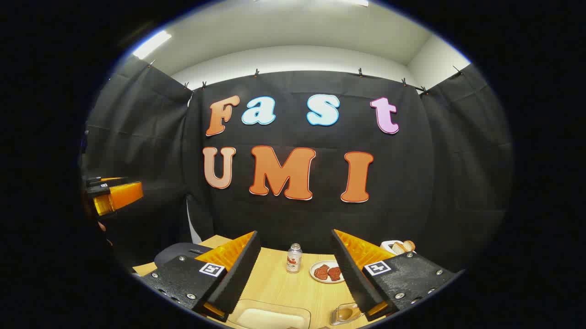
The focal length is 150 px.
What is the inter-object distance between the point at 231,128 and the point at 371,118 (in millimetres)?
856

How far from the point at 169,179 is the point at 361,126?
4.254 feet

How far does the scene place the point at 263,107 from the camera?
0.81 metres

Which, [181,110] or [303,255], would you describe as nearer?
[303,255]

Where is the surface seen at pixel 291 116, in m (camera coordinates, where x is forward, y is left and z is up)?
(0.790, 0.009, 0.335)

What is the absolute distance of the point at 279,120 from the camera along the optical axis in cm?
79.9

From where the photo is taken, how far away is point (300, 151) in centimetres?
77.7

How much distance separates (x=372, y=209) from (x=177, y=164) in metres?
1.27

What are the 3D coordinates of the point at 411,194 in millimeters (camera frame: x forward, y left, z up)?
(661, -708, -183)

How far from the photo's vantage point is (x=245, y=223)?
826mm

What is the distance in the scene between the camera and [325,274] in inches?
18.89

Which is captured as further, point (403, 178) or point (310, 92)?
point (310, 92)

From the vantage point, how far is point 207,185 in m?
0.88

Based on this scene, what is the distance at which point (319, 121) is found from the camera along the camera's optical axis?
2.517 feet

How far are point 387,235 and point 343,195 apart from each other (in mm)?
440

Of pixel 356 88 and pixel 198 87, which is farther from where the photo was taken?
pixel 198 87

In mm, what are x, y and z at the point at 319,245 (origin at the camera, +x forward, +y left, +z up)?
(750, -156, -518)

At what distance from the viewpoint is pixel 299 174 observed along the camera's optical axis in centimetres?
77.8

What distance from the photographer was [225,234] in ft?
2.79

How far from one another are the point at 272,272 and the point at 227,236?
0.49 meters

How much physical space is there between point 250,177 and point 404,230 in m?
1.03
